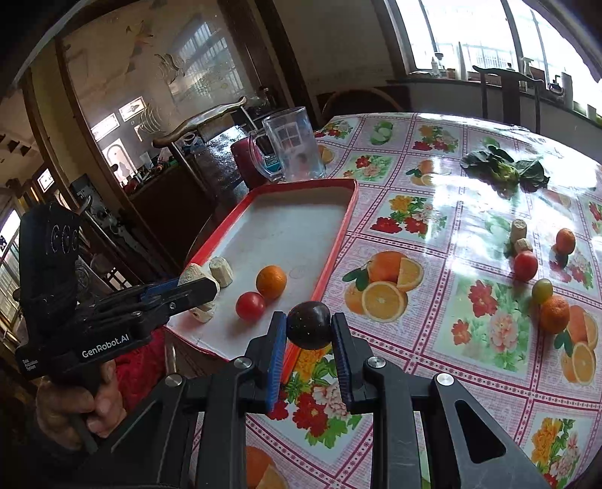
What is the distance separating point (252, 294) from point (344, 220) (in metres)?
0.138

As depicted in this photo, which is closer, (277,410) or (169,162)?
(277,410)

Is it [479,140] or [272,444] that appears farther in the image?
[479,140]

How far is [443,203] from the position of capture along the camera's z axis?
28.6cm

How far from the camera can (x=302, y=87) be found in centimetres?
146.9

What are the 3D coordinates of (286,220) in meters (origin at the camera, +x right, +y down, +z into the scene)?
(-0.033, -0.061, 0.363)

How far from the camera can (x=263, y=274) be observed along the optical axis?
0.811 feet

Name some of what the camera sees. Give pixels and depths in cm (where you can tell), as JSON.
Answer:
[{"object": "red tomato", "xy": [250, 305], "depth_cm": 22.8}, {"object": "orange", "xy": [271, 281], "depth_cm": 24.1}, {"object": "green fruit", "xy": [542, 290]}, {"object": "dark purple plum", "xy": [309, 325], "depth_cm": 11.3}]

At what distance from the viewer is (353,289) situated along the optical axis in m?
0.238

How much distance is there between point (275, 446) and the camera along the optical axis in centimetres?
14.4

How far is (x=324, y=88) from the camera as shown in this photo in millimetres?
1511

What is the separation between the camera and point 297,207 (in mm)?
380

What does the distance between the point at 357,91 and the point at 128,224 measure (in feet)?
5.842

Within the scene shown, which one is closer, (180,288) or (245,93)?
(180,288)

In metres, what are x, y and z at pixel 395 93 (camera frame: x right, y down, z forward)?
(0.629, -1.181, 1.255)

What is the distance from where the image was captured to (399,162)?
1.284 feet

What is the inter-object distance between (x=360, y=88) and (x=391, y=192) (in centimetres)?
158.8

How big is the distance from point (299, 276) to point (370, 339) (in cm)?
11.4
